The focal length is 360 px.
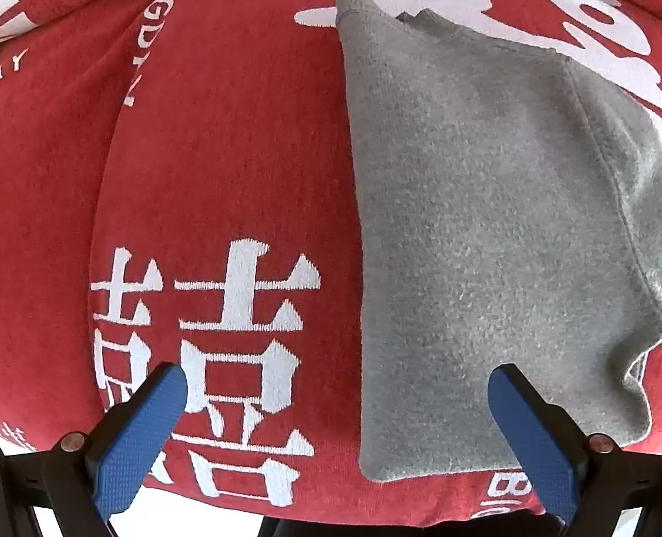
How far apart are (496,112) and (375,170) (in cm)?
7.9

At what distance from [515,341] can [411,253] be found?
0.07m

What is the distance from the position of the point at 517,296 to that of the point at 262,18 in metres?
0.27

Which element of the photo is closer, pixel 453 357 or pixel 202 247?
pixel 453 357

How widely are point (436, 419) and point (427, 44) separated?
22.0 cm

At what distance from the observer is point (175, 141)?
0.782 ft

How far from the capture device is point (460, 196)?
0.17 meters

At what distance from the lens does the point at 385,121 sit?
0.564 feet

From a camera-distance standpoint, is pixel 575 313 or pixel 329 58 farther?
pixel 329 58

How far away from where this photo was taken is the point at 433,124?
169 millimetres

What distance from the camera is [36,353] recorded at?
9.54 inches

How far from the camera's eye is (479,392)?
163 millimetres

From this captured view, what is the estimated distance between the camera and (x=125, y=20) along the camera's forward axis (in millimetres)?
257

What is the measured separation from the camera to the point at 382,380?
0.17m

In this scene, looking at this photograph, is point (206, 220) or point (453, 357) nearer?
point (453, 357)

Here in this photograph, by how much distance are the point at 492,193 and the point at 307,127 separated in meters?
0.12

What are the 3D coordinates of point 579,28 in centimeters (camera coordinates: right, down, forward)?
(22.8, -21.7, 21.9)

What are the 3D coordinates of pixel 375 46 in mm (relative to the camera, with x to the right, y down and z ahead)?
(26, -128, 181)

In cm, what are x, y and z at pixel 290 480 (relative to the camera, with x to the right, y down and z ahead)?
(-2.9, 15.1, 22.6)

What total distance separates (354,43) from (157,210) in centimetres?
17.4

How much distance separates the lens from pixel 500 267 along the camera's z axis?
0.16 meters
